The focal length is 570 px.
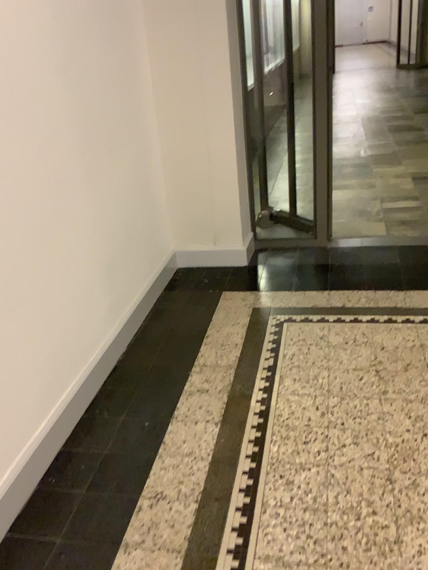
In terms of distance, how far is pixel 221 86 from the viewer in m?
3.25

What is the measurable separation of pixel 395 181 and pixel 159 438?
11.9 feet

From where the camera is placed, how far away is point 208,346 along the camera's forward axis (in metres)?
2.76

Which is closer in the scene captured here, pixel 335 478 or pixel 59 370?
pixel 335 478

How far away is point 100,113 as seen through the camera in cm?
260

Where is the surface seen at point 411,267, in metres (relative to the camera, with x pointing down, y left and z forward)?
(-0.10, -1.18, 3.44)

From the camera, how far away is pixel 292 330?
2.85 m

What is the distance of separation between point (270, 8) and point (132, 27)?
151cm

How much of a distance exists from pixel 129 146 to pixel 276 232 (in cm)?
127

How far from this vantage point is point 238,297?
3.24 meters

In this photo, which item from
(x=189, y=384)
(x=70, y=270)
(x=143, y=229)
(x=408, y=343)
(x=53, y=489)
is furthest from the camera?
(x=143, y=229)

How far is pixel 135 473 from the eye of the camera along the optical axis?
6.50 feet

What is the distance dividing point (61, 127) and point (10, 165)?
1.42 feet

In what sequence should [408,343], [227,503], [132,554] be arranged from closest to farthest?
[132,554] < [227,503] < [408,343]

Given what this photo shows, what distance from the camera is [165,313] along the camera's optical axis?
123 inches

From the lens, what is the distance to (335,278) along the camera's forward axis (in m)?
3.43

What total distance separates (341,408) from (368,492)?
0.45 m

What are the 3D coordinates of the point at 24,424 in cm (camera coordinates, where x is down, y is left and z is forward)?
(48, 65, 195)

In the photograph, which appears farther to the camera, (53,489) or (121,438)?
(121,438)

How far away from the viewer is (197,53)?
127 inches

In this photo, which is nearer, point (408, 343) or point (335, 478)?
point (335, 478)

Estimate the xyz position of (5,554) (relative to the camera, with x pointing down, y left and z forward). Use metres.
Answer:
(0.81, 0.62, 1.70)

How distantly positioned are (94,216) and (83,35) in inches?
30.1
